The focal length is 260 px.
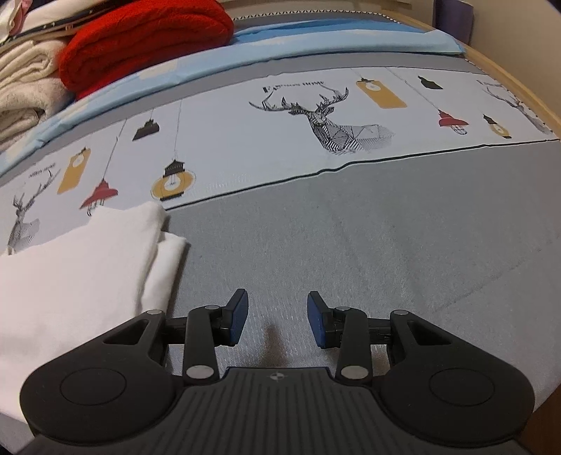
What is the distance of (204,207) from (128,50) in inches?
26.87

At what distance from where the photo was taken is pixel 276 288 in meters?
0.237

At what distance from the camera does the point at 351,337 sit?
2.95 inches

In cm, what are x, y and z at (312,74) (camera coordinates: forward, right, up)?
(48.3, 7.2, 34.4)

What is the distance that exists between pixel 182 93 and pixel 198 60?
171 mm

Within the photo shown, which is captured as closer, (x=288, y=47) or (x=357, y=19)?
(x=288, y=47)

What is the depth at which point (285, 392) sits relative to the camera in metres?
0.052

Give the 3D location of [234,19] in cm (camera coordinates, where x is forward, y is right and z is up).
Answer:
(90.4, -20.5, 100.9)

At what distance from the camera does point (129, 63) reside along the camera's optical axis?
58.5 centimetres

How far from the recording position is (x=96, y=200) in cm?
33.5

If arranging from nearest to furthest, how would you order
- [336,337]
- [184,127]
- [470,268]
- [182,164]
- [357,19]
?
[336,337], [470,268], [182,164], [184,127], [357,19]

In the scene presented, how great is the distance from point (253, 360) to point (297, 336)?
0.140 feet

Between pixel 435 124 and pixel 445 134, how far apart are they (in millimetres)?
30

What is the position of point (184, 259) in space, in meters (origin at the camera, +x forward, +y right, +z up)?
(0.262, -0.098, -0.026)

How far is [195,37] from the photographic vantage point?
0.589m

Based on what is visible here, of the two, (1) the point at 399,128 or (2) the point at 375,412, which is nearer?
(2) the point at 375,412

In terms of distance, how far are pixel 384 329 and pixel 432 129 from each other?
0.405 metres

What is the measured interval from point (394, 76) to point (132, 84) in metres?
0.668

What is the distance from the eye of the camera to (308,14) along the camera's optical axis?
2.864ft

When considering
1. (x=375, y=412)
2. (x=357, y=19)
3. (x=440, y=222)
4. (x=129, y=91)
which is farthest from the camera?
(x=357, y=19)

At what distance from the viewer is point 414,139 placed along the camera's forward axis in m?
0.341

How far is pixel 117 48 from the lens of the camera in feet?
1.702

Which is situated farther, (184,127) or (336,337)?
(184,127)
